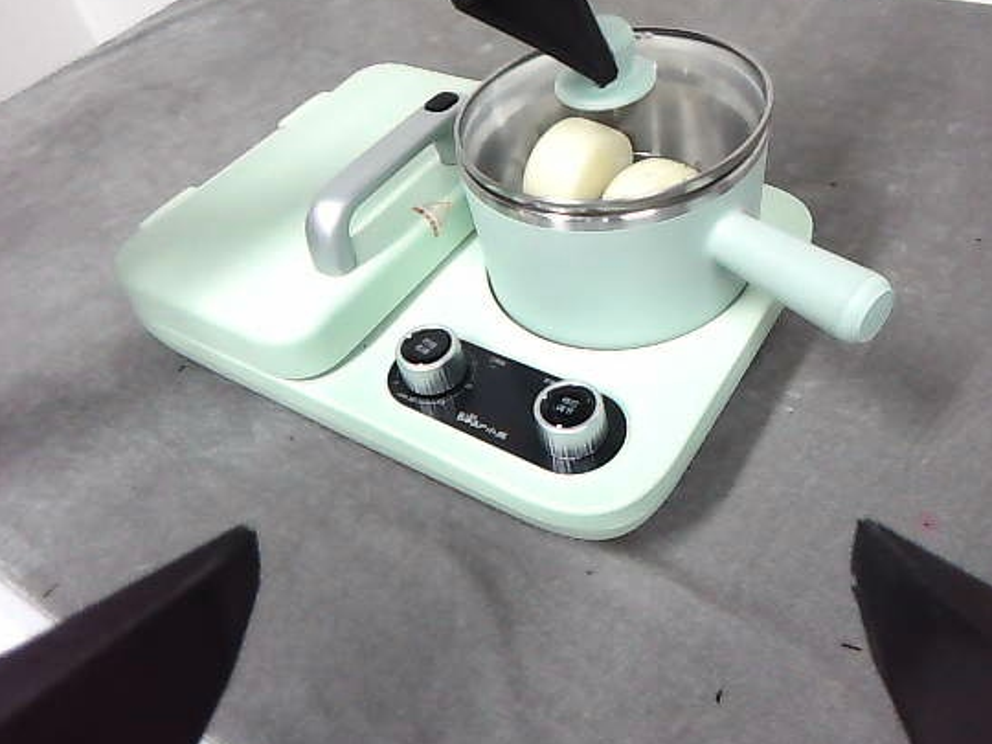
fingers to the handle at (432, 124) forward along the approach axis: 38 cm
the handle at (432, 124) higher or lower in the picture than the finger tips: higher
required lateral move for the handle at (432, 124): left
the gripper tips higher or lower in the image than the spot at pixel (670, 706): higher
